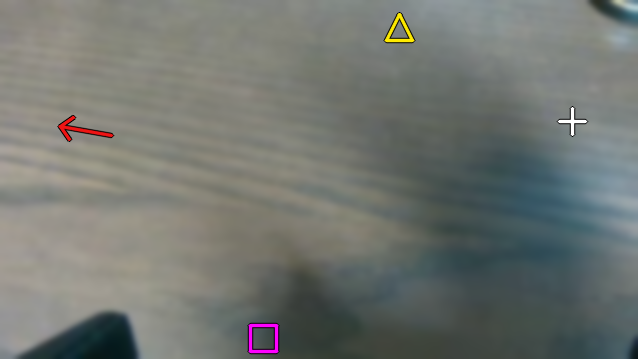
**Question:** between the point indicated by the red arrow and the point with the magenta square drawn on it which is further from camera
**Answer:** the point indicated by the red arrow

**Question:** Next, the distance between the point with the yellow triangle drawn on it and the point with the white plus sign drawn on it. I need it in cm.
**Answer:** about 8.2 centimetres

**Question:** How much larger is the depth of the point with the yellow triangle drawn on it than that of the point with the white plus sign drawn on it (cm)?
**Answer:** about 3.2 centimetres

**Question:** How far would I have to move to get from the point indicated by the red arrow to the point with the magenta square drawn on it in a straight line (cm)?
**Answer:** about 12.6 centimetres

